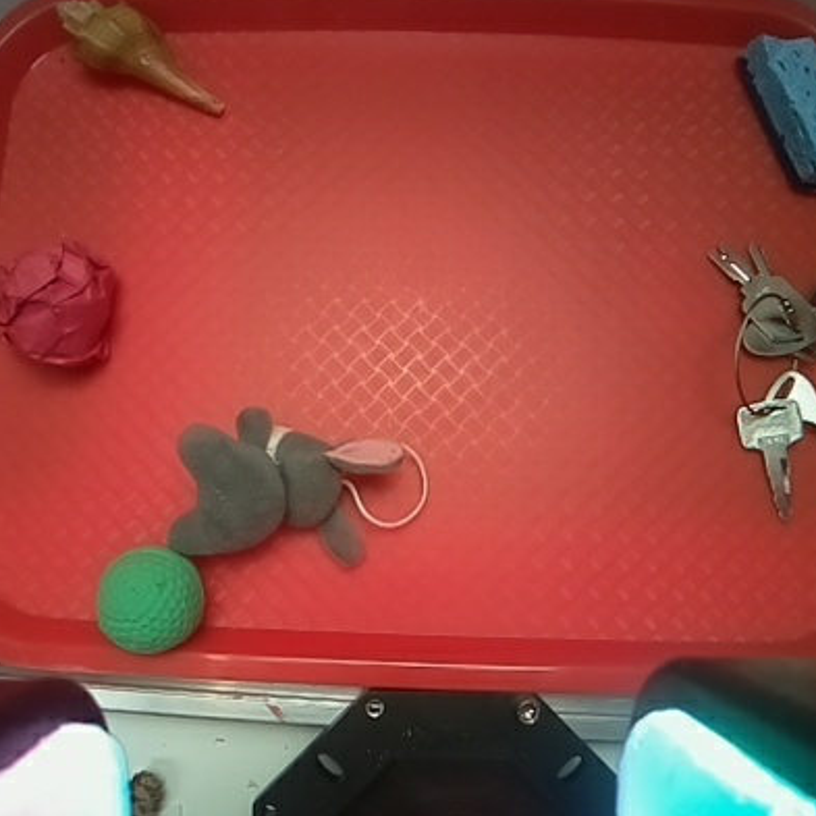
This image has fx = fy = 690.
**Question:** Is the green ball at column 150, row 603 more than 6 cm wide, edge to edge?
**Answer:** no

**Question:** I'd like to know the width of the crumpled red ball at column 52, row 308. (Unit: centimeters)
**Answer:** 5.0 cm

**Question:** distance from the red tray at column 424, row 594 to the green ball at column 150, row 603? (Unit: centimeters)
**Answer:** 10.8 cm

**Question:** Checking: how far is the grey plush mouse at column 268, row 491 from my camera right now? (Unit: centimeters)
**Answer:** 27.2 cm

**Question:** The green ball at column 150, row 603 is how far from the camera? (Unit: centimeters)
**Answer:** 25.8 cm

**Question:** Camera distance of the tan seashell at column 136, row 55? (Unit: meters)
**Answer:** 0.291 m

